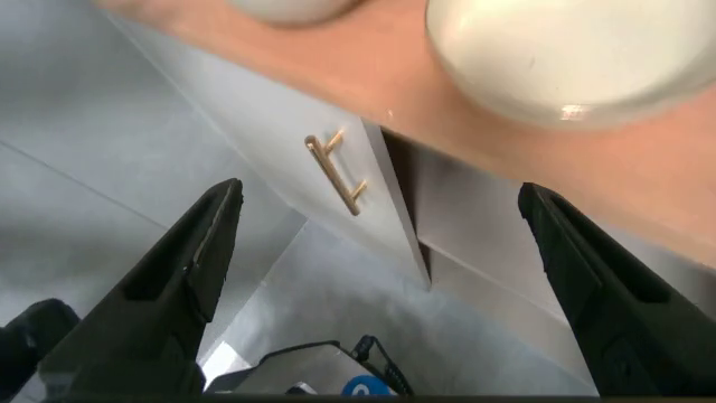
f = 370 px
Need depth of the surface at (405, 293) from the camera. 92.9 cm
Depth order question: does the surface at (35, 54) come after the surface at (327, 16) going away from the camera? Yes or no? Yes
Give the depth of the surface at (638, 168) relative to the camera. 15.3 cm
